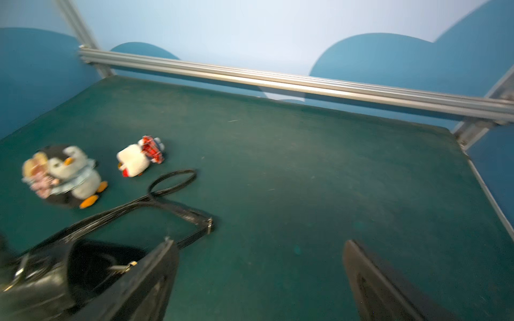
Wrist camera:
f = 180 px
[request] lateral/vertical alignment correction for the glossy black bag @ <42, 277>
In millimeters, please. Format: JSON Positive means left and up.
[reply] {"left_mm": 198, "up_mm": -81}
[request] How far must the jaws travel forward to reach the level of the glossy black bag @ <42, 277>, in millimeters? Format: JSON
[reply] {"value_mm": 37}
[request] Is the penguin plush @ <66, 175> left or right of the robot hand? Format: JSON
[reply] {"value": "left"}
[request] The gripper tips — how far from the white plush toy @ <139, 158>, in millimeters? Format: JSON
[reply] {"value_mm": 392}
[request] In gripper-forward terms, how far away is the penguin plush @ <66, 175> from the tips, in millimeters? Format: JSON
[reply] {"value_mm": 201}
